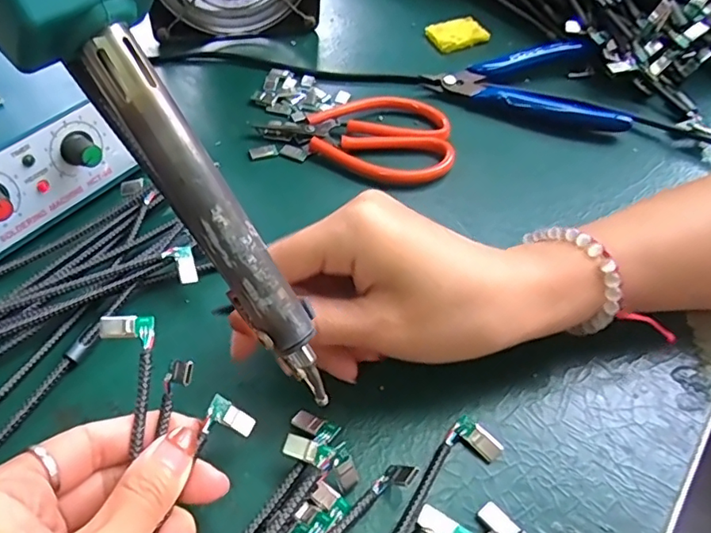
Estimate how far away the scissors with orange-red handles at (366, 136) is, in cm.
32.7
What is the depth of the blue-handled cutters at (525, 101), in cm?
35.5
